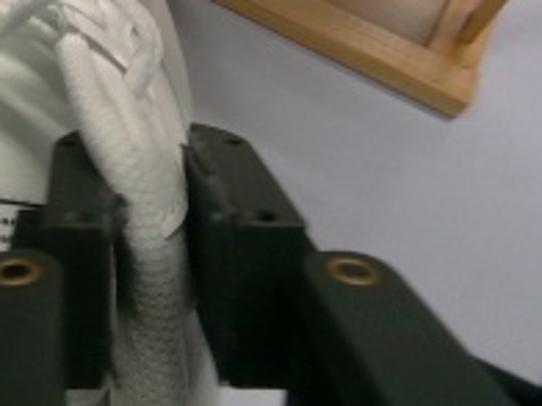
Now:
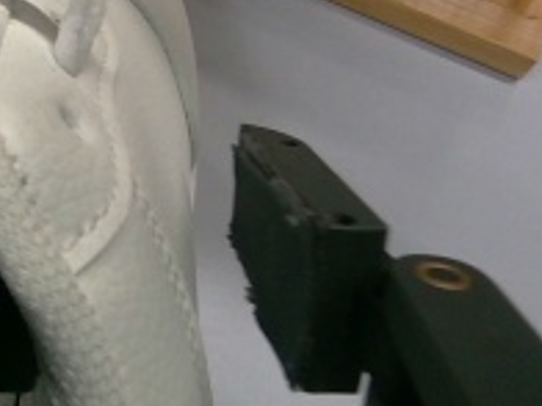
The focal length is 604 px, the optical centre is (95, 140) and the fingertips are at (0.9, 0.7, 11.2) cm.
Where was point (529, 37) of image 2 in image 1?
[463, 83]
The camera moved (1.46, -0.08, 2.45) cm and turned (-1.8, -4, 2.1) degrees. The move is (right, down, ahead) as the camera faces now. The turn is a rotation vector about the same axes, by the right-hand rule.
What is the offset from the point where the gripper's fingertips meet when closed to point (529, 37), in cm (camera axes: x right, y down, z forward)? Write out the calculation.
Same point in image 1: (463, 83)
Lens distortion: small
With the camera's turn undone = (463, 83) rotated by (1.8, 4, -2.1) degrees = (522, 46)
Parallax in y = 46 - 37 = 9 px, too small to triangulate
Estimated depth: about 19.6 cm
Right of the camera: about 14.3 cm
Down from the camera: about -3.4 cm
From the fingertips = (right, down, depth) - fingertips = (14.3, -3.4, 19.6) - (0.9, 0.7, 11.2) = (13.4, -4.1, 8.4) cm
If I closed now, would that point be between the fingertips? no
